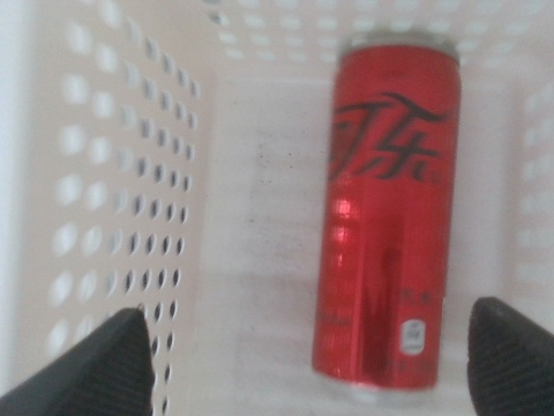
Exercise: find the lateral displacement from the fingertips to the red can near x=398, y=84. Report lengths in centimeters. Right: 4 cm
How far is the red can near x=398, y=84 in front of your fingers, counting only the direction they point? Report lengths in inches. 5 in
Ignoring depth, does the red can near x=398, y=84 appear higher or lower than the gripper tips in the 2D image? Higher
